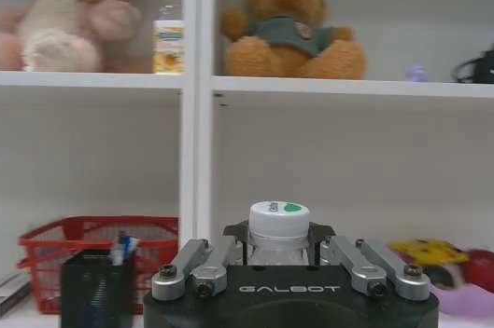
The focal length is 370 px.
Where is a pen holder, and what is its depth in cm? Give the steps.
Position in the image: (95, 301)
Edges: (62, 302), (133, 302)
Size in pixels = 133 - 62 = 71 px
Real size: about 8.4 cm
Depth = focal length * real size / size in pixels = 370 * 8.4 / 71 = 43.8 cm
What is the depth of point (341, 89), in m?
0.47
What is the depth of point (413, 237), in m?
0.71
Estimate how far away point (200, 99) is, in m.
0.46
